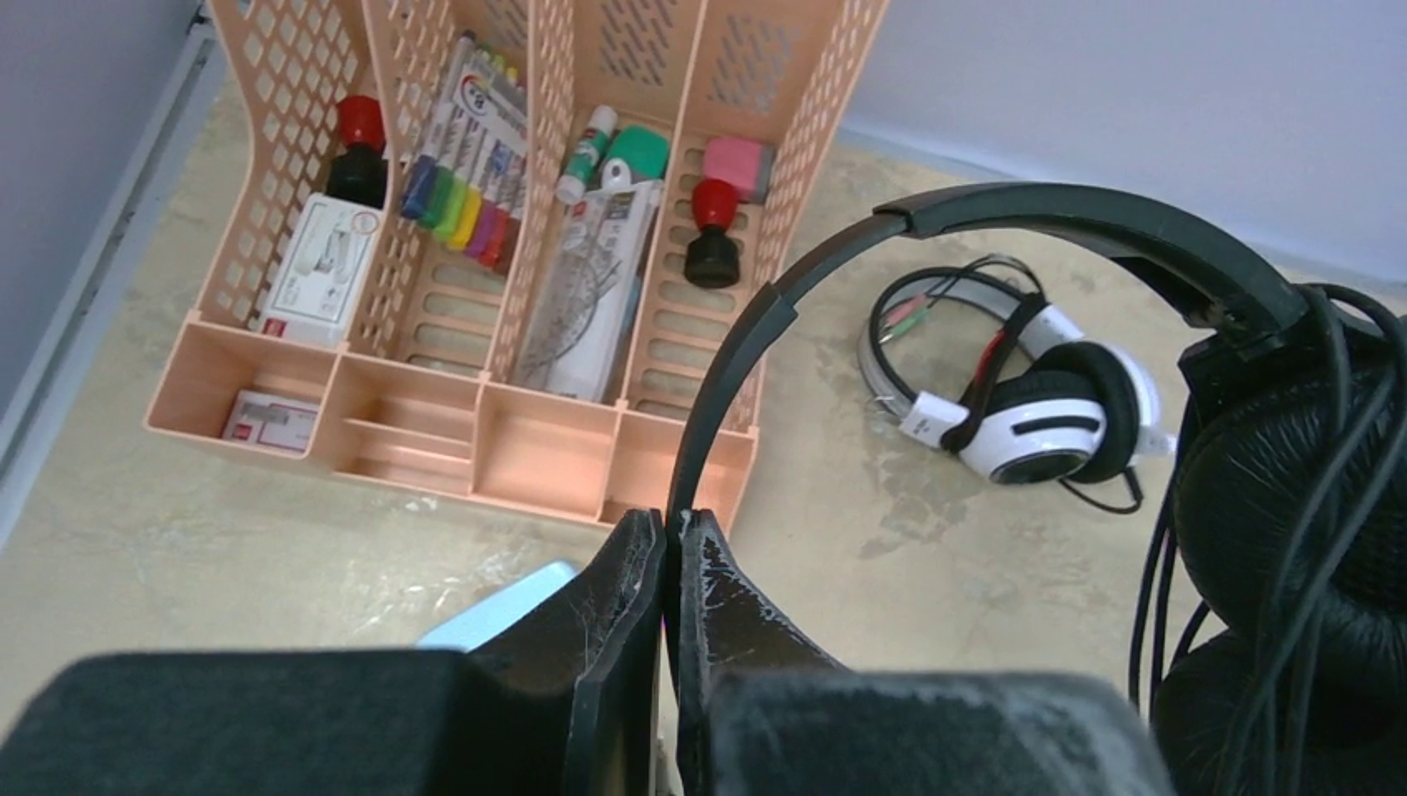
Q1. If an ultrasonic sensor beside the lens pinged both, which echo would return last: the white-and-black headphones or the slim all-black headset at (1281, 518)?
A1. the white-and-black headphones

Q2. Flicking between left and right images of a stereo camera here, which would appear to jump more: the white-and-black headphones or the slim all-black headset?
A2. the slim all-black headset

